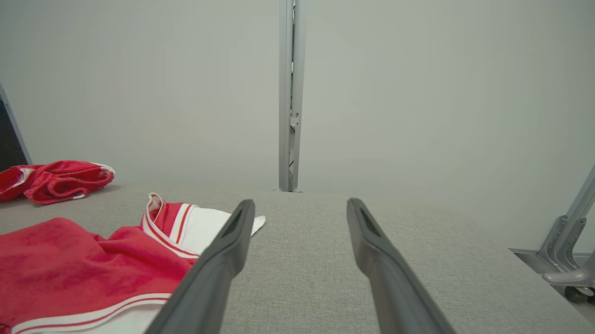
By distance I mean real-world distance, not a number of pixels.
How far off is the point at (367, 18) from the point at (410, 113)?
Approximately 0.293 m.
Which object, the point at (410, 113) or the point at (97, 219), has more distance to the camera?
The point at (410, 113).
Measure the straight-line distance from the point at (200, 73) to the point at (97, 219).
Approximately 0.520 m.
How much is the distance from the point at (335, 149) to the point at (337, 182)?
Approximately 0.118 m.
